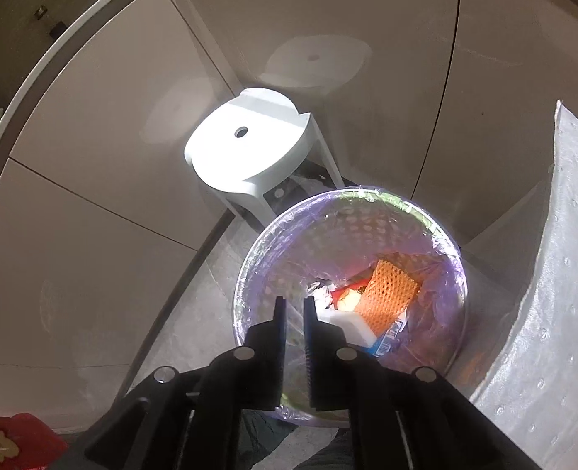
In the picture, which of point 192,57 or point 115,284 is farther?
point 115,284

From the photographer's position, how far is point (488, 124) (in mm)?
264

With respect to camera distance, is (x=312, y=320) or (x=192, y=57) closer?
(x=312, y=320)

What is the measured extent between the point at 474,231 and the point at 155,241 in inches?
35.30

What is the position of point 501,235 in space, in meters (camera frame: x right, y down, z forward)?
(0.274, -0.001, 0.246)

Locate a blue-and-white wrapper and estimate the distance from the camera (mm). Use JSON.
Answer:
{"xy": [393, 334], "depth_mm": 409}

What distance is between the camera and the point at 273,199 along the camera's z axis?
3.193 ft

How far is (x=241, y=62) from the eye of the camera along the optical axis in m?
0.52

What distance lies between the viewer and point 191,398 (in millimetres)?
65

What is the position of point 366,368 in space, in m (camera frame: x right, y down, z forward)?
(0.023, 0.040, 0.067)

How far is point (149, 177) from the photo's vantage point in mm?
581

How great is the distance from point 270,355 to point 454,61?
1.226 ft

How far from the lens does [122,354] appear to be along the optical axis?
2.616 feet

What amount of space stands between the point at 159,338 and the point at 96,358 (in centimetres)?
31.6

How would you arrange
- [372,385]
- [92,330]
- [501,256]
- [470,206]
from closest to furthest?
1. [372,385]
2. [501,256]
3. [470,206]
4. [92,330]

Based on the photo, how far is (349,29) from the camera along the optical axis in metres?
0.28

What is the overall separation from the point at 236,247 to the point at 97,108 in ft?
2.29

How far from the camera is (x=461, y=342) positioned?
195 millimetres
